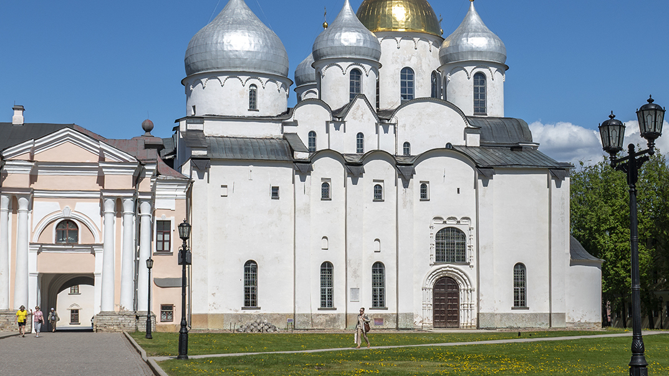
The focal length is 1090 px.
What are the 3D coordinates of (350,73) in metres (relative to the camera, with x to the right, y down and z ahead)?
(0.93, -6.74, 64.10)

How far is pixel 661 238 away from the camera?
6771 cm

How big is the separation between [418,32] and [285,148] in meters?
13.8

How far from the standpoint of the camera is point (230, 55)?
61.4 metres

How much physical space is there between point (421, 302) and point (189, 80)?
18.6m

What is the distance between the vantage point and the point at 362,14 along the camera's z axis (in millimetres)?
68152

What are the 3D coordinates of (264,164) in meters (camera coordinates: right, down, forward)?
(-3.61, -1.24, 56.86)

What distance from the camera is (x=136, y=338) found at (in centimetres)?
4049

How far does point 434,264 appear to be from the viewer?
58.6 m

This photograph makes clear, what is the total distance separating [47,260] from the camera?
53326mm

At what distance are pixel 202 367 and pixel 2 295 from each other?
1325 inches

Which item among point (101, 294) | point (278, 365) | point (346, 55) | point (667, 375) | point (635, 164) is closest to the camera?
point (635, 164)

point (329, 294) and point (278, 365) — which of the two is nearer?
point (278, 365)

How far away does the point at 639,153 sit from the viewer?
1420cm

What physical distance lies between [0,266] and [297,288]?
1450cm

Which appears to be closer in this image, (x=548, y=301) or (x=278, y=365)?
(x=278, y=365)

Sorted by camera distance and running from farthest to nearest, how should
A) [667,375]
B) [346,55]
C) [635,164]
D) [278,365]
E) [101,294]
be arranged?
[346,55], [101,294], [278,365], [667,375], [635,164]

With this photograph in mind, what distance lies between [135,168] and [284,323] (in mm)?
11107

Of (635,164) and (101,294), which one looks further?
(101,294)

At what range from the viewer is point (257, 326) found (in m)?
55.7

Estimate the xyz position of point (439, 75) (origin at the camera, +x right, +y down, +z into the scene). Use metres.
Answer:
(6.55, -7.06, 67.57)

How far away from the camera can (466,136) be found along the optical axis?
6182cm

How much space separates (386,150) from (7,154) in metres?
20.3
